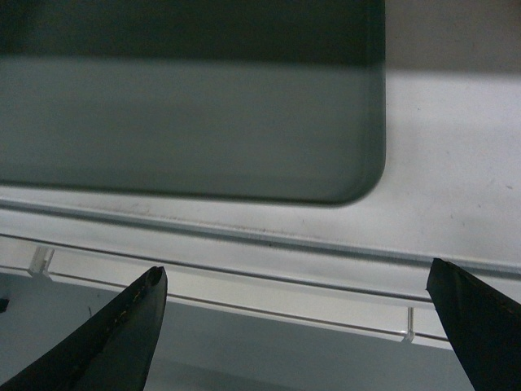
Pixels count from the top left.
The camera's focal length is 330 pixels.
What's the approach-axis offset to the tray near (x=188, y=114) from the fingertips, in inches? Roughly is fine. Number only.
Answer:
6
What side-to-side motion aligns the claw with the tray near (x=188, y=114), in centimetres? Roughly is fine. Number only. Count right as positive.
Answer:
-7
